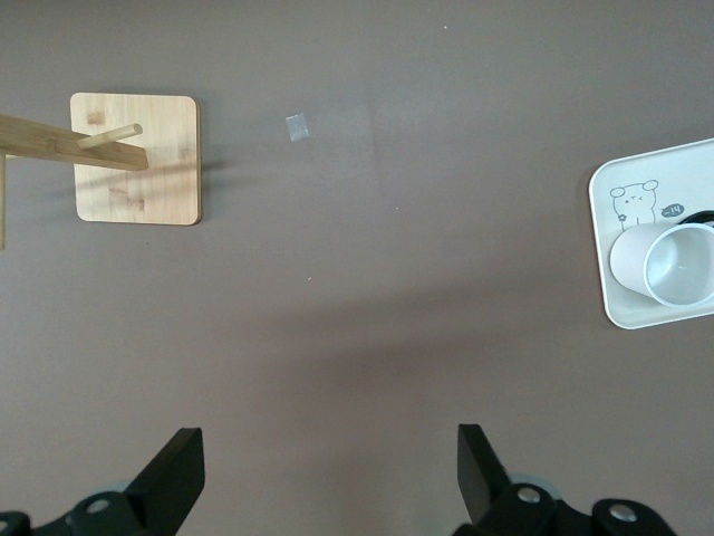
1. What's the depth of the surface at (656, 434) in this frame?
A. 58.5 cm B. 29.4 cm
A
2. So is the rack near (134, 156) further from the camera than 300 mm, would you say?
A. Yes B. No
A
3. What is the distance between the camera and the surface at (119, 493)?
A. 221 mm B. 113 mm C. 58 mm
B
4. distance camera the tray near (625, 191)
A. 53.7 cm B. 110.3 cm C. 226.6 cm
A
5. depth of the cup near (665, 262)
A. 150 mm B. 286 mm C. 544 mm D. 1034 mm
C
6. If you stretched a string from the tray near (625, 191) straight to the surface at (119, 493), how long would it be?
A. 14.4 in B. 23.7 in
B
